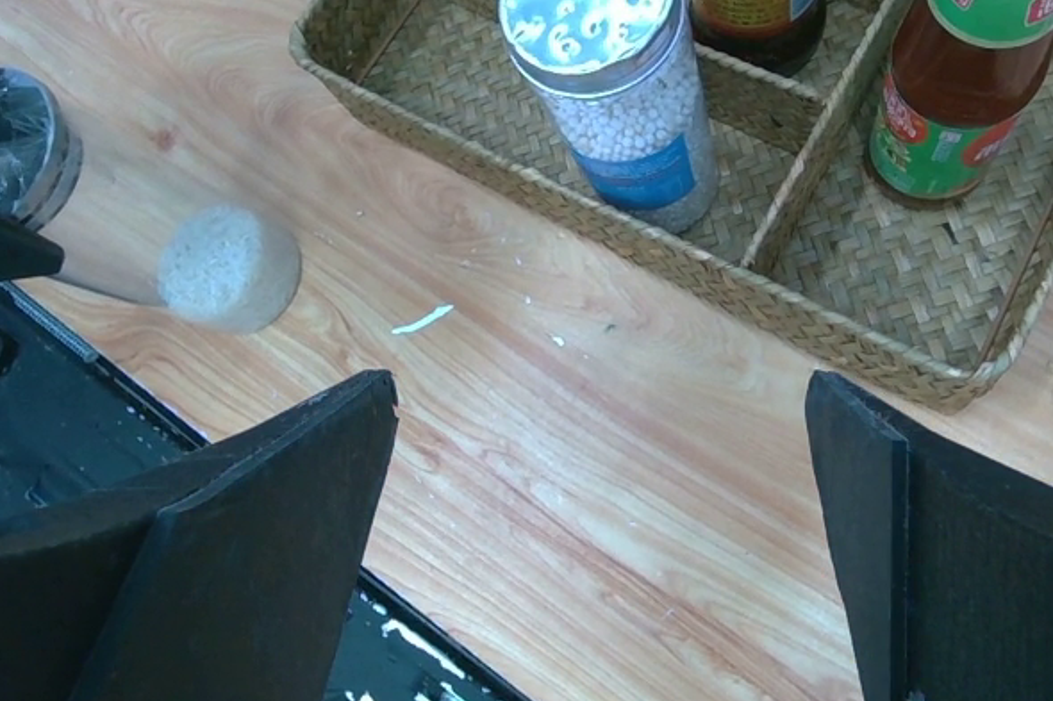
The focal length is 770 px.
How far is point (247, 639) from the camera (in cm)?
9.2
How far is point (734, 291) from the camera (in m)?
0.32
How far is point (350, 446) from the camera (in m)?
0.13
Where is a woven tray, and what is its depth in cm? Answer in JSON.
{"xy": [900, 291], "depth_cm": 34.2}
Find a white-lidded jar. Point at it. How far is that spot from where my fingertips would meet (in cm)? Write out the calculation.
Where the fingertips would meet: pixel (598, 389), depth ~ 14.9 cm
White-lidded jar: pixel (595, 29), depth ~ 23.2 cm
Forward = object depth - fingertip depth = 23.2 - 14.9 = 8.3 cm
Right of the fingertips ~ -0.4 cm
Down from the fingertips ~ -9.8 cm
Total distance = sqrt(forward**2 + right**2 + down**2) = sqrt(8.3**2 + (-0.4)**2 + (-9.8)**2) = 12.8 cm
